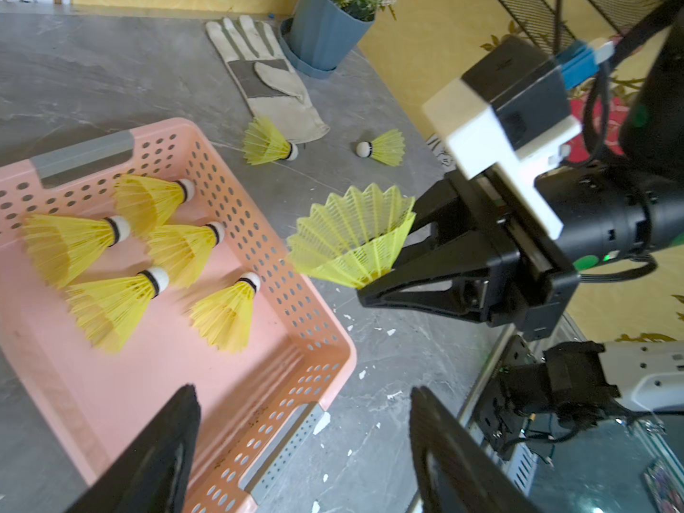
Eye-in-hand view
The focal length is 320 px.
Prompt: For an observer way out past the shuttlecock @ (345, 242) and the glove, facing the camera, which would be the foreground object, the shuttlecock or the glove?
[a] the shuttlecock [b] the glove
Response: [b] the glove

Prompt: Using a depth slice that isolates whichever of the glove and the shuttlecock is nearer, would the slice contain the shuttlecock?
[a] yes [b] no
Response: [a] yes

